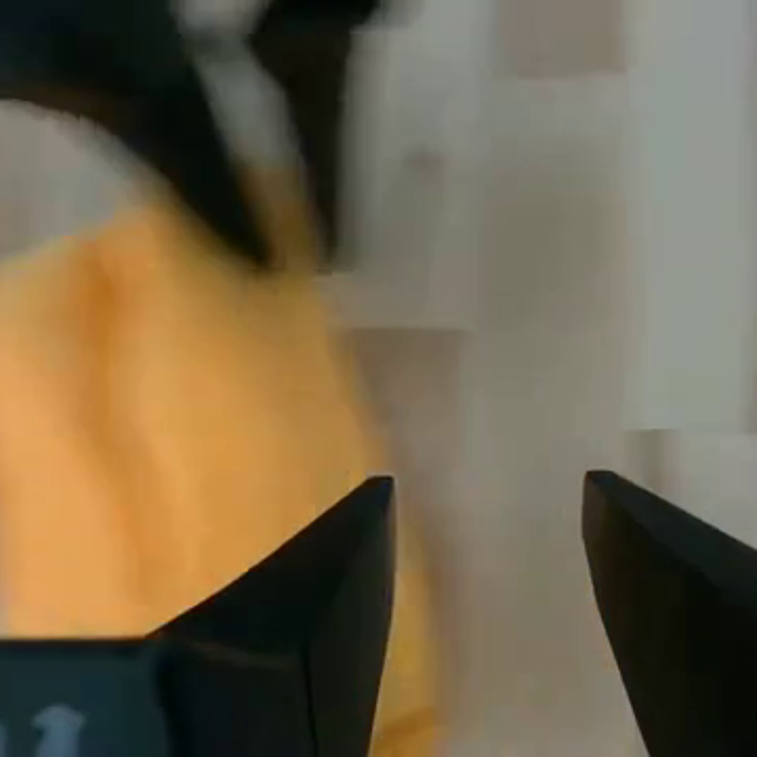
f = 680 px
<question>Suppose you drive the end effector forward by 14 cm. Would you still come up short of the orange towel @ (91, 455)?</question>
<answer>No.</answer>
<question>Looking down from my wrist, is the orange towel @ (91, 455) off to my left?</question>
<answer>Yes.</answer>
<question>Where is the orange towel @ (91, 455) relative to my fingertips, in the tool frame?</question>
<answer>Left by 9.8 cm, down by 2.3 cm, forward by 6.5 cm.</answer>
